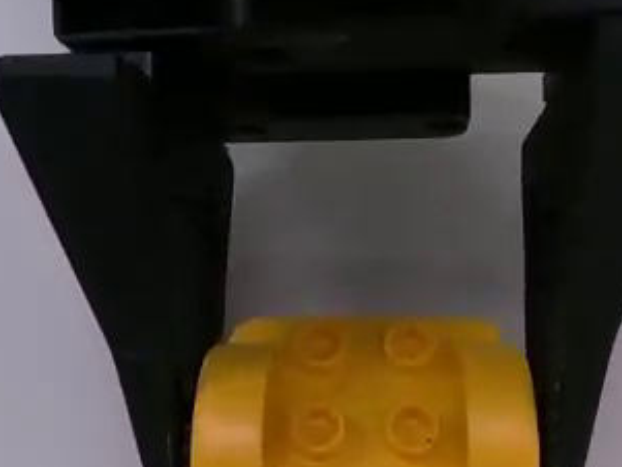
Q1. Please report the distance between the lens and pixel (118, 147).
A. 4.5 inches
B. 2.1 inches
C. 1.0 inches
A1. A. 4.5 inches

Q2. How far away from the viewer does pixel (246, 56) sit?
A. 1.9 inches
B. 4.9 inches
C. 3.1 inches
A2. B. 4.9 inches

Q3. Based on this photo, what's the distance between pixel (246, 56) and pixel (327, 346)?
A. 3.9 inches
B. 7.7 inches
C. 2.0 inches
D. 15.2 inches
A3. C. 2.0 inches

